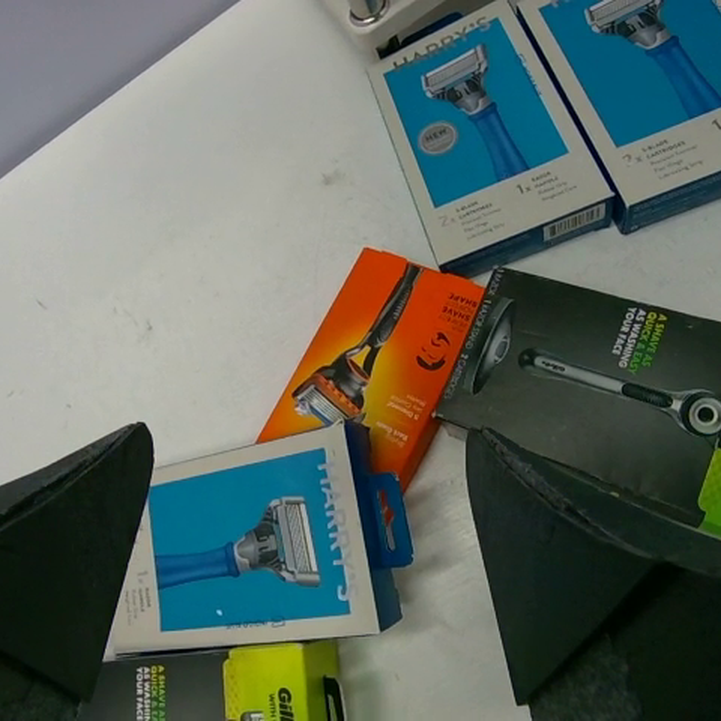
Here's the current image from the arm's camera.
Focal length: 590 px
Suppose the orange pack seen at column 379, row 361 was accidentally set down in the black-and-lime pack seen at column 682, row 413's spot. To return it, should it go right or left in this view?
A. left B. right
A
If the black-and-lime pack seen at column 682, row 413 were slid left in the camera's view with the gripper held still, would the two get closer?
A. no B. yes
B
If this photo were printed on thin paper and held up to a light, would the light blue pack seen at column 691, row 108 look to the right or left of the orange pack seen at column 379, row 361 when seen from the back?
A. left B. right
A
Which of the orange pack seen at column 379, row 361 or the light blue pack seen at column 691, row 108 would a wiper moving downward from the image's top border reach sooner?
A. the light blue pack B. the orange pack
A
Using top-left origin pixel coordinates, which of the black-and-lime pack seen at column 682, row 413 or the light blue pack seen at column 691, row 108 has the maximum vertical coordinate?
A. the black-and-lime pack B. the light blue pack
A
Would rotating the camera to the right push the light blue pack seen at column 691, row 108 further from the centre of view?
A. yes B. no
B
